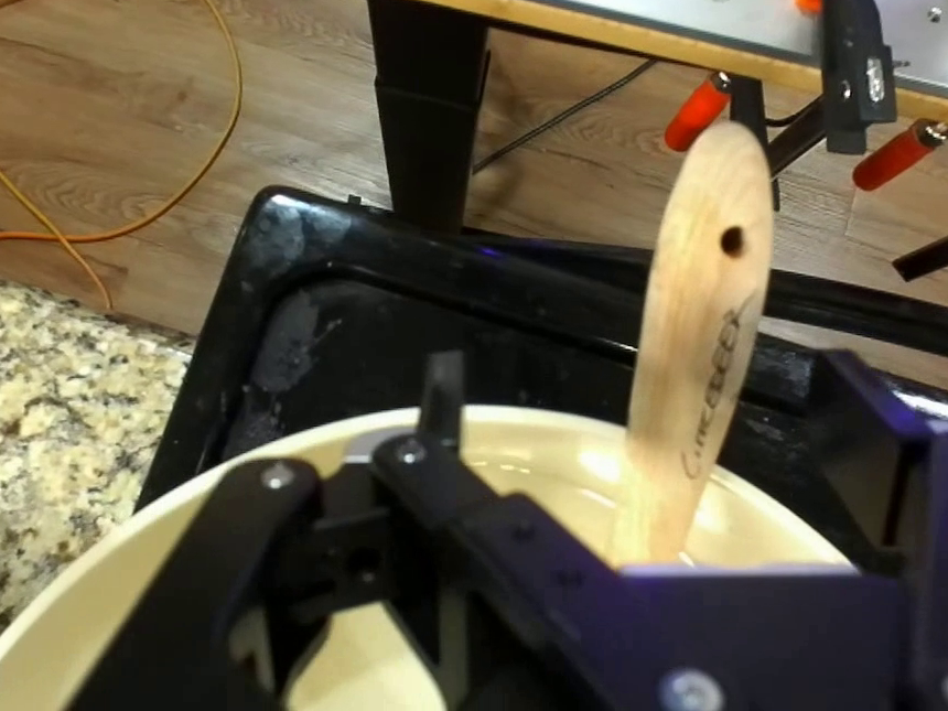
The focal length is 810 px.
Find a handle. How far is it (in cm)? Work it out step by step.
Location: (702, 337)
Edge pixels: (639, 336), (751, 357)
Size in pixels = sqrt((751 - 639)^2 + (357 - 336)^2) = 114 px
Physical size: about 2.3 cm
Depth = focal length * physical size / size in pixels = 810 * 2.3 / 114 = 16.3 cm
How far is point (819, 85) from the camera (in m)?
0.373
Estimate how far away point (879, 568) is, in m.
0.308
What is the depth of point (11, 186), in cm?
120.3
